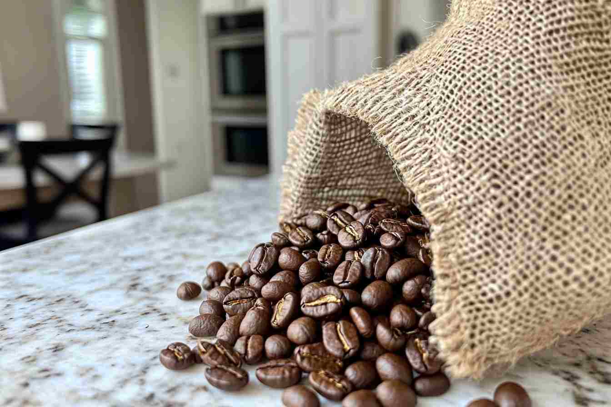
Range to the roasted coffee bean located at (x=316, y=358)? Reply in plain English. The photo places the roasted coffee bean located at (x=316, y=358) at a depth of 6.5 inches.
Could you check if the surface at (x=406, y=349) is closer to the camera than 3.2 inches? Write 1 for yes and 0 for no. 0
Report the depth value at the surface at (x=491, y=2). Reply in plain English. From the viewpoint of this photo, the surface at (x=491, y=2) is 6.8 inches away.
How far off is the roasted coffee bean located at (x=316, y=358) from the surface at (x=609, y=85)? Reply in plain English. The Euclidean distance from the surface at (x=609, y=85) to the roasted coffee bean located at (x=316, y=358) measures 3.5 inches.
